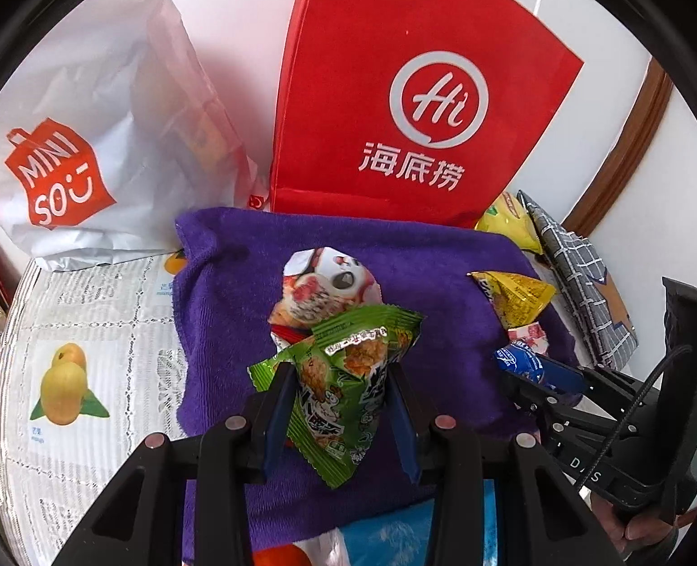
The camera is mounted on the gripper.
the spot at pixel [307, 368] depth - 10.7 cm
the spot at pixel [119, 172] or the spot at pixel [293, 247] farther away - The spot at pixel [293, 247]
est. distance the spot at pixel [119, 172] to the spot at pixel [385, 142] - 18.9 cm
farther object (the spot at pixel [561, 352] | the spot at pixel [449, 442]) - The spot at pixel [561, 352]
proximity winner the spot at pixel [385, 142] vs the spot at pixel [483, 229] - The spot at pixel [385, 142]
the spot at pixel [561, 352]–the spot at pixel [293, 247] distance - 28.5 cm
